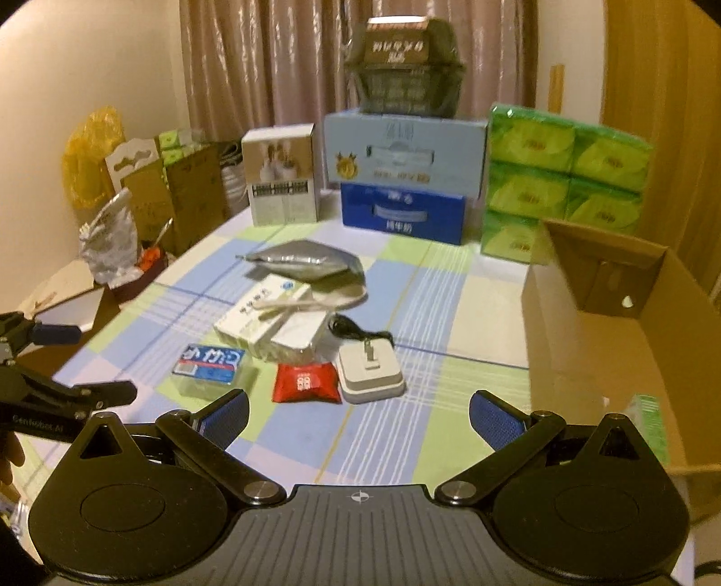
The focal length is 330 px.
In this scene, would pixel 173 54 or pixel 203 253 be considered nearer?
pixel 203 253

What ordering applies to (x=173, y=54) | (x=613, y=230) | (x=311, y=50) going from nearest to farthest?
(x=613, y=230)
(x=311, y=50)
(x=173, y=54)

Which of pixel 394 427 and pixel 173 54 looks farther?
pixel 173 54

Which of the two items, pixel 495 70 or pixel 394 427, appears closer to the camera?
pixel 394 427

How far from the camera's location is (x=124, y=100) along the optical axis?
4.012ft

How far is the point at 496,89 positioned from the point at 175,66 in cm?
179.8

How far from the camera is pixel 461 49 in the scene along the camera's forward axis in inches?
41.73

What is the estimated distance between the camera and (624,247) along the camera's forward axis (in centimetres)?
33.7

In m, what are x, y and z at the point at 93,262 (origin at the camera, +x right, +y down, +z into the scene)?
(-0.957, -0.178, 0.929)

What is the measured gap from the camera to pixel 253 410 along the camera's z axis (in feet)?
1.048

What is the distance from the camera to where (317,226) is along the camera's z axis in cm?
64.1

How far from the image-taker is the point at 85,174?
105.2 cm

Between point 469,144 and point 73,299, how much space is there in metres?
1.155

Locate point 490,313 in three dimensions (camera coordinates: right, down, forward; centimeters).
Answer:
(17.5, 0.3, 42.6)

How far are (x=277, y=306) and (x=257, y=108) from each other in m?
1.490

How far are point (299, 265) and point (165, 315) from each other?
22.0 centimetres

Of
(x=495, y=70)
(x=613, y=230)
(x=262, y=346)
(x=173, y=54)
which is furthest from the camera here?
(x=173, y=54)

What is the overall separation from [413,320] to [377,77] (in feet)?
1.259

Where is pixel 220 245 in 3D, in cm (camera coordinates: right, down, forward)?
(-26.5, -12.6, 60.0)

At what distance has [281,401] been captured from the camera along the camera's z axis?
325 mm

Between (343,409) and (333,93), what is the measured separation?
151.3 cm

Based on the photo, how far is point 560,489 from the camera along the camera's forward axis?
0.165 feet

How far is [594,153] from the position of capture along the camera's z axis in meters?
0.366
